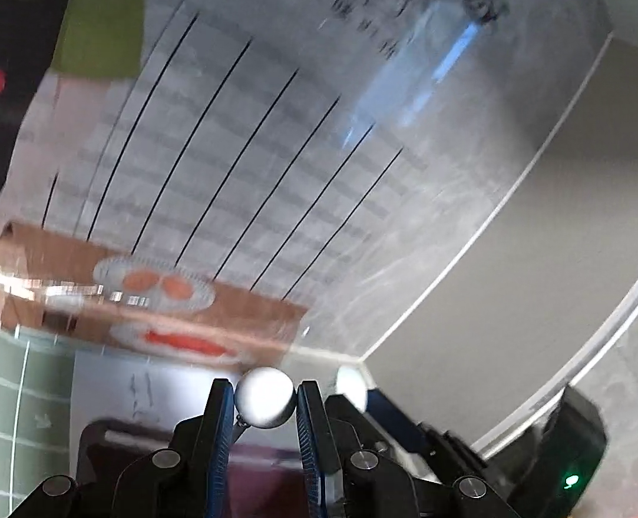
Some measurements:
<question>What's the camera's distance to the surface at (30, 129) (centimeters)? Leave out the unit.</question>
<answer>18</answer>
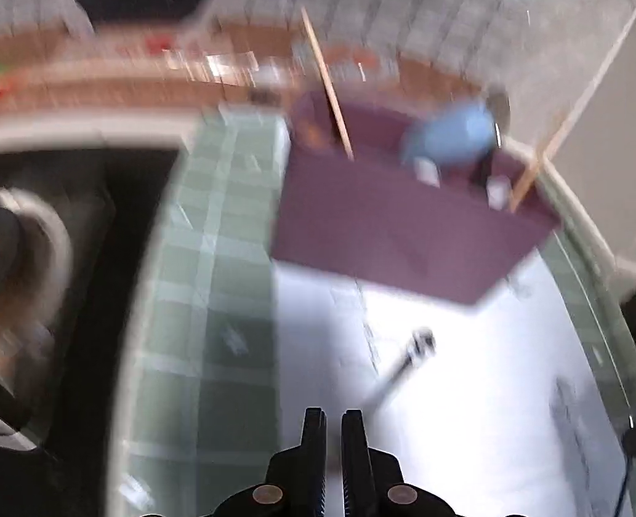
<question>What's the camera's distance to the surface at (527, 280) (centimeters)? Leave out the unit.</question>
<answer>34</answer>
